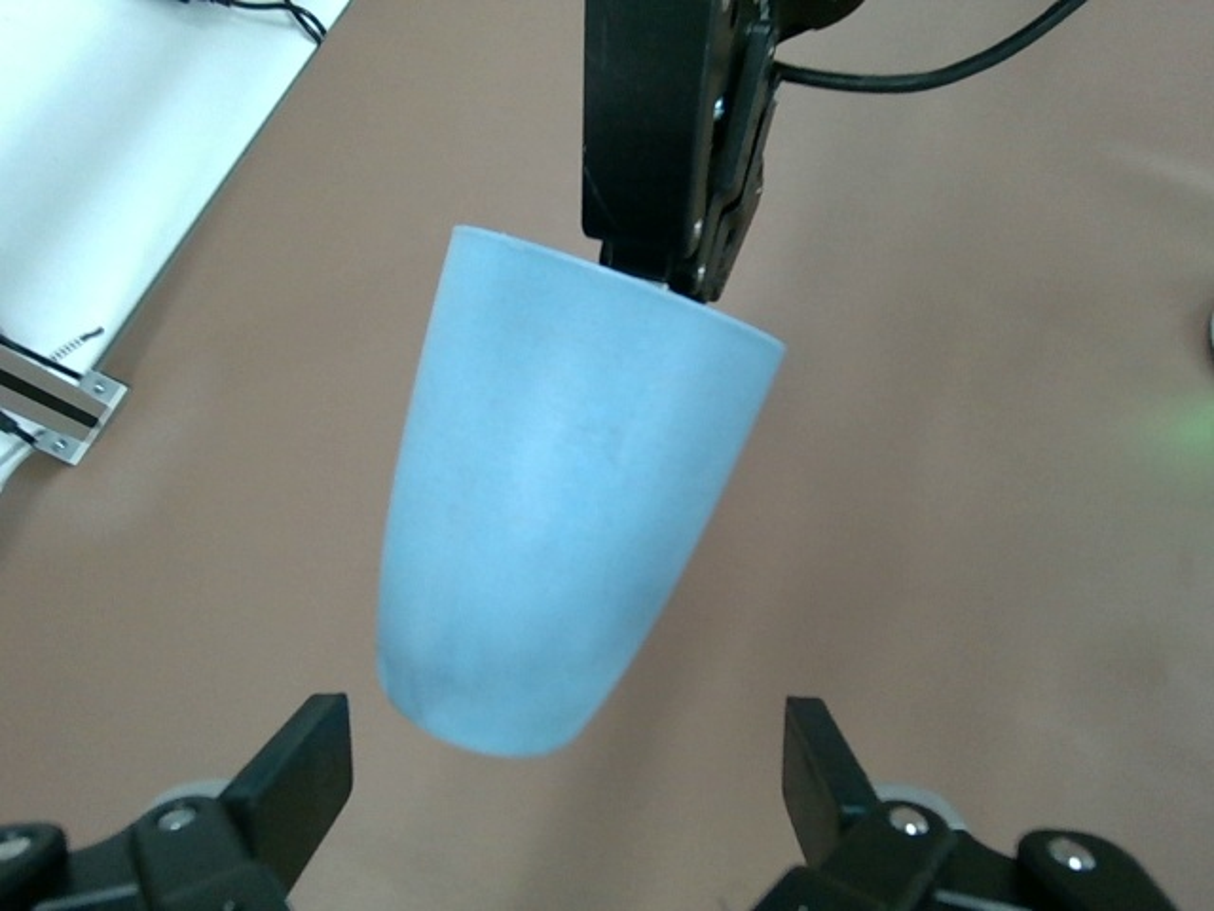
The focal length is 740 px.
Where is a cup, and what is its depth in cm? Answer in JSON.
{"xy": [583, 409], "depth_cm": 20.5}
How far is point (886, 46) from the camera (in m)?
0.775
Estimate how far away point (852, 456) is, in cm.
65.8
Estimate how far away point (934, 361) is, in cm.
68.6
